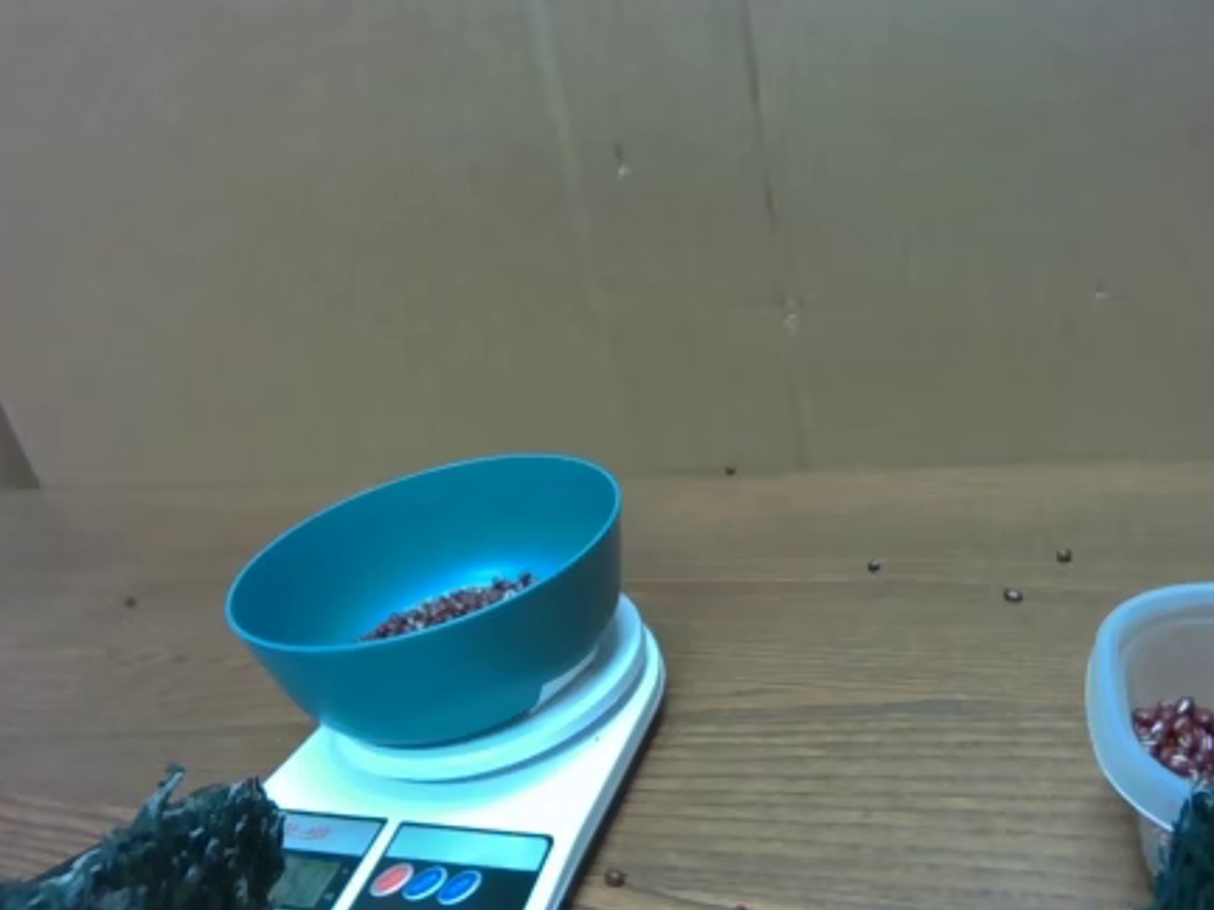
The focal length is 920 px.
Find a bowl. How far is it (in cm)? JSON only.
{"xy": [425, 596], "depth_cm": 46.4}
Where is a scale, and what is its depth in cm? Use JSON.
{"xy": [445, 860], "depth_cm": 33.3}
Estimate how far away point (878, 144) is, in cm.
54.4
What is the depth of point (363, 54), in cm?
61.4
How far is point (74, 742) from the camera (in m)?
0.482
